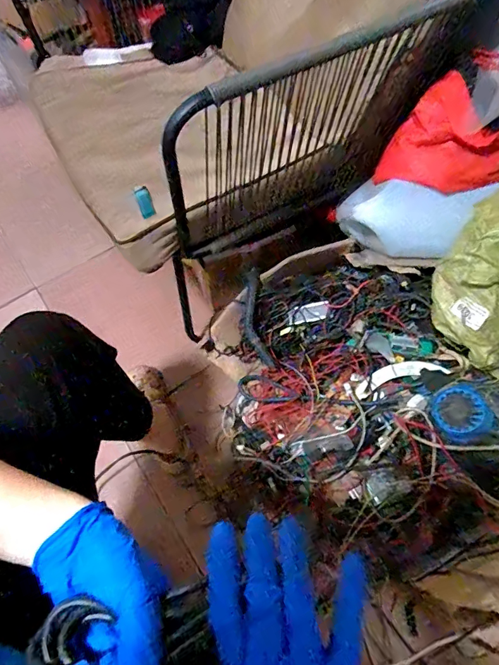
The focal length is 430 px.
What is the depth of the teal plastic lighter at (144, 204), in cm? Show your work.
Opposite edges: (138, 186), (151, 218)
Real size ≈ 6.1 cm
Size in pixels = √((151 − 138)² + (218 − 186)²) = 35 px
Depth = focal length × real size ÷ size in pixels = 430 × 6.1 ÷ 35 = 74.9 cm
